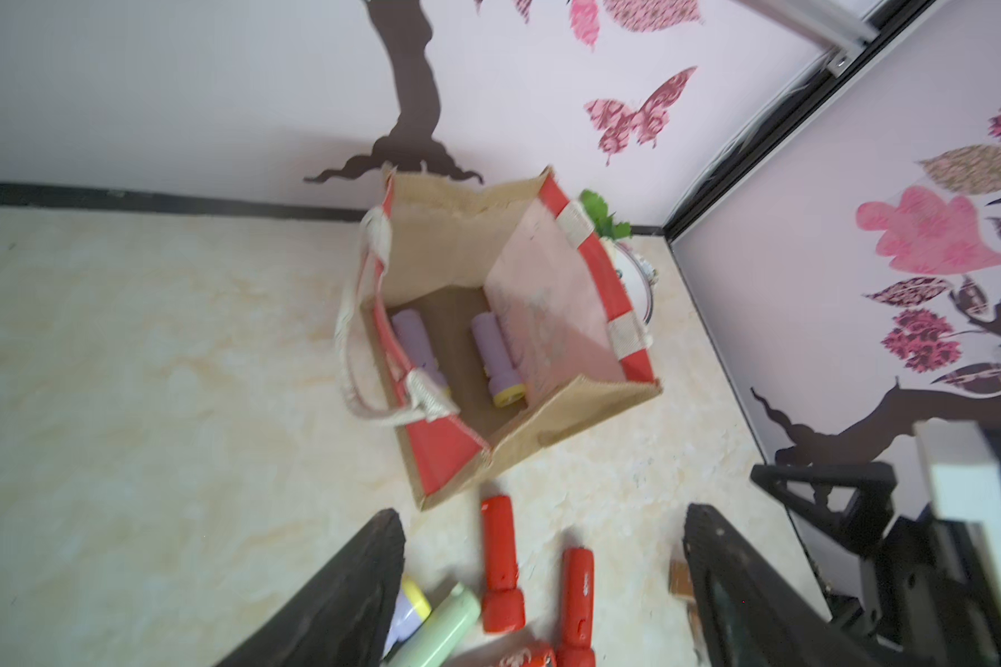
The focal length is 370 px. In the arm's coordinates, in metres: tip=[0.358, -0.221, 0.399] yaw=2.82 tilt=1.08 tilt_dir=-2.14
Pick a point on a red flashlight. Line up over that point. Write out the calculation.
Red flashlight: at (504, 601)
Going straight down, the gripper lands at: (389, 563)
Gap right in the picture ≈ 0.116 m
Gap up in the picture ≈ -0.032 m
Picture right, in the arm's axes = (cos(yaw), sin(yaw)) = (cos(2.82), sin(2.82)) = (-0.949, 0.316)
Picture up, in the arm's axes = (-sin(yaw), cos(yaw)) = (-0.316, -0.949)
Move = gap right · picture right + gap up · picture up = 0.116 · (-0.949, 0.316) + (-0.032) · (-0.316, -0.949) = (-0.100, 0.067) m
Goal = tip + move = (0.358, -0.221) + (-0.100, 0.067) = (0.258, -0.154) m
Length of the move = √((-0.100)² + 0.067²) = 0.120 m
Already lined up (within 0.02 m)? 0.120 ≥ 0.02, so no
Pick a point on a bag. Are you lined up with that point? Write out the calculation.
Bag: at (504, 252)
Going straight down, the gripper lands at: (389, 563)
Gap right in the picture ≈ 0.069 m
Gap up in the picture ≈ 0.332 m
Picture right, in the arm's axes = (cos(yaw), sin(yaw)) = (cos(2.82), sin(2.82)) = (-0.949, 0.316)
Picture up, in the arm's axes = (-sin(yaw), cos(yaw)) = (-0.316, -0.949)
Move = gap right · picture right + gap up · picture up = 0.069 · (-0.949, 0.316) + 0.332 · (-0.316, -0.949) = (-0.170, -0.293) m
Goal = tip + move = (0.358, -0.221) + (-0.170, -0.293) = (0.188, -0.514) m
Length of the move = √((-0.170)² + (-0.293)²) = 0.339 m
Lined up (within 0.02 m)? 0.339 ≥ 0.02, so no
